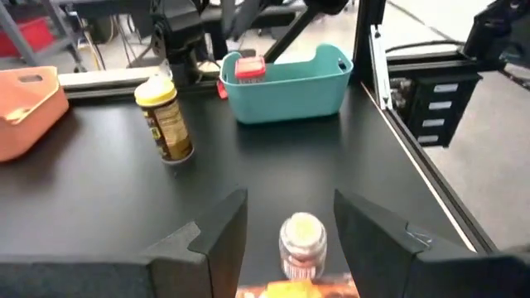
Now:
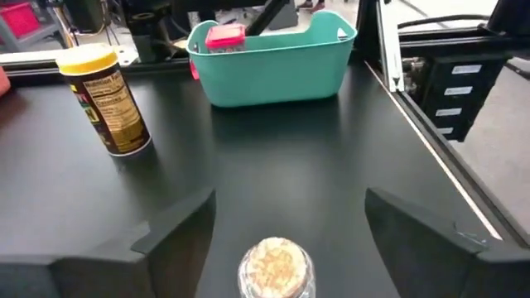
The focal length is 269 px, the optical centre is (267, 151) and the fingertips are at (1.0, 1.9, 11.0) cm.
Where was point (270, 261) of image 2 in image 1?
[301, 225]
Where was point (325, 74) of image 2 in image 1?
[328, 98]
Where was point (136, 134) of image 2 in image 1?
[185, 146]
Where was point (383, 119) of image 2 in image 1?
[375, 133]
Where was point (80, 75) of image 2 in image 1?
[153, 105]
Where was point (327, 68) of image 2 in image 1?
[330, 93]
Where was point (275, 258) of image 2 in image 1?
[303, 223]
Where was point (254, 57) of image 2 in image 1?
[274, 87]
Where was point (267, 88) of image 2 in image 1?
[283, 109]
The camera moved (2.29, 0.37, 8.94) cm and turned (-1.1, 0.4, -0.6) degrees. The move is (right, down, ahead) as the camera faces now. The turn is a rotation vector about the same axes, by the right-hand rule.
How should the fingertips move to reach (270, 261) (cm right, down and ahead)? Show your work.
In image 1: (301, 225)
Lens distortion: small
With the camera's turn undone = (301, 225) rotated by (1.1, -0.4, 0.6) degrees = (298, 220)
Parallax in y = 220 − 261 = -41 px
Pixels from centre = 220 − 151 = 69 px
Depth = (focal length × move down − pixels from centre × move ahead) ÷ parallax = (269 × 0.37 − 69 × 8.94) ÷ (-41) = (99.53 − 616.86) ÷ (-41) = -517.33 ÷ (-41) = 12.6 cm
Right of the camera = (x − centre x) × depth ÷ focal length = (270 − 267) × 12.6 ÷ 269 = 0.1 cm
Down from the camera = (y − centre y) × depth ÷ focal length = (261 − 151) × 12.6 ÷ 269 = 5.2 cm
From the fingertips = (right, down, depth) − fingertips = (0.1, 5.2, 12.6) − (1.0, 1.9, 11.0) = (-0.9, 3.3, 1.6) cm
Would closing now pinch that exact spot? no
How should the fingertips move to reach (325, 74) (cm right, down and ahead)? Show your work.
In image 1: (328, 98)
Lens distortion: small, but there's too little parallax to triangulate reliably
Estimated depth ≈ 32.2 cm
Right of the camera = (x − centre x) × depth ÷ focal length = (325 − 267) × 32.2 ÷ 269 = 6.9 cm
Down from the camera = (y − centre y) × depth ÷ focal length = (74 − 151) × 32.2 ÷ 269 = -9.2 cm
From the fingertips = (right, down, depth) − fingertips = (6.9, -9.2, 32.2) − (1.0, 1.9, 11.0) = (5.9, -11.1, 21.2) cm
Would closing now pinch that exact spot? no
